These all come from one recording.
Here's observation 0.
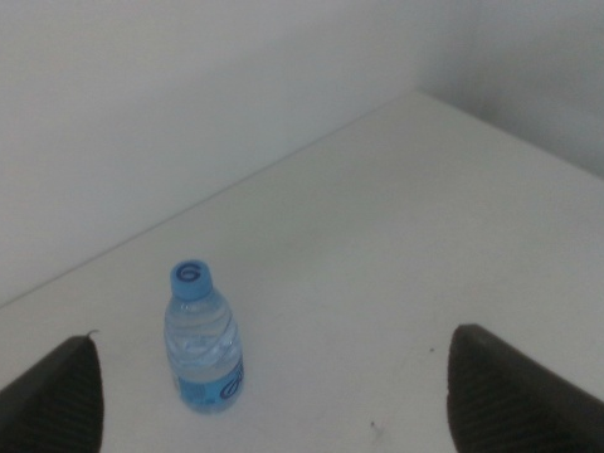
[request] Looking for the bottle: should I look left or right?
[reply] left
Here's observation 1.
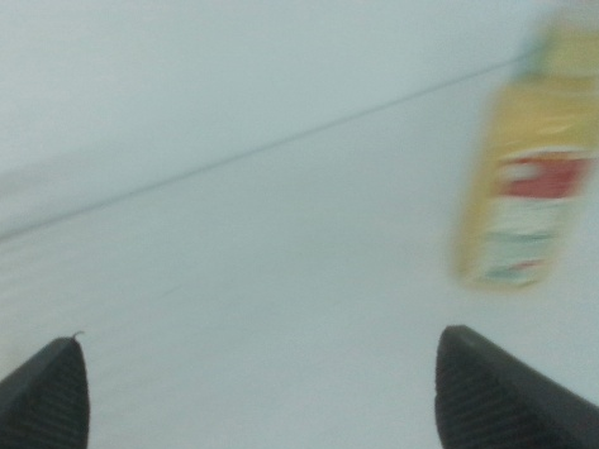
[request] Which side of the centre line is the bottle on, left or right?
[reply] right
